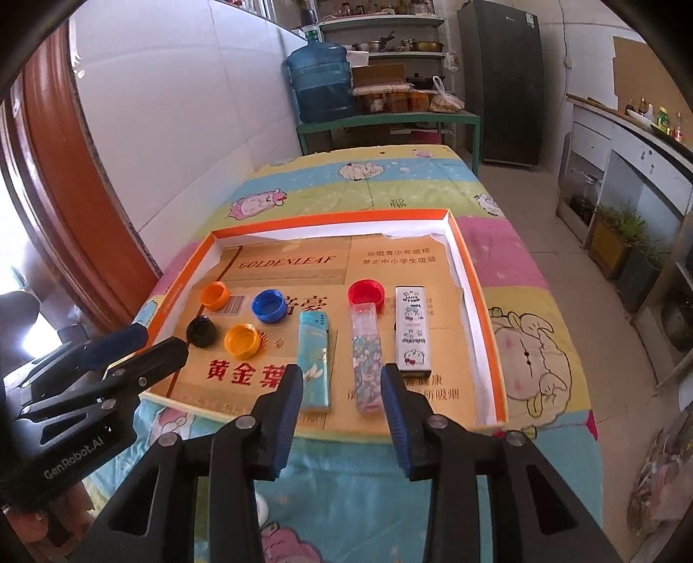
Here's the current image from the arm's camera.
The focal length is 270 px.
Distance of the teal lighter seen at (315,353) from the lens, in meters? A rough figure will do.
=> I'd estimate 0.19 meters.
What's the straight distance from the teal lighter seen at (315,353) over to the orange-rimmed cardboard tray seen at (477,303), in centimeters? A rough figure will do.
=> Around 13 centimeters, point to point.
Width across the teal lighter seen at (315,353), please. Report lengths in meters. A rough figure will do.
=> About 0.02 meters across.
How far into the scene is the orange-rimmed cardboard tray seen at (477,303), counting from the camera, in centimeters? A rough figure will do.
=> Roughly 19 centimeters from the viewpoint.
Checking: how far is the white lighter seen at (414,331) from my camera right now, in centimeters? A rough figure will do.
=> Approximately 19 centimeters.
